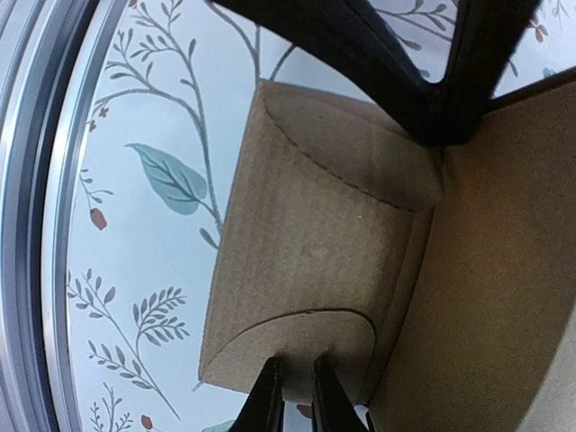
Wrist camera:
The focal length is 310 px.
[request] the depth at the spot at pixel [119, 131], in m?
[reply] roughly 0.093 meters
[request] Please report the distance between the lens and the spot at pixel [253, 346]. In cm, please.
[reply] roughly 9.2 centimeters
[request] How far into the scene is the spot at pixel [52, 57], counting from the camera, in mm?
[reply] roughly 100 millimeters
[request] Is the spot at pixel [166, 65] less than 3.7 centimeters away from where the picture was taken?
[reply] no
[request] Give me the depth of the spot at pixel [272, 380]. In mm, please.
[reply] roughly 79 millimeters
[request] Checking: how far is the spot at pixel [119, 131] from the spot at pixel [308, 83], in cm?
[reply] roughly 6.7 centimeters
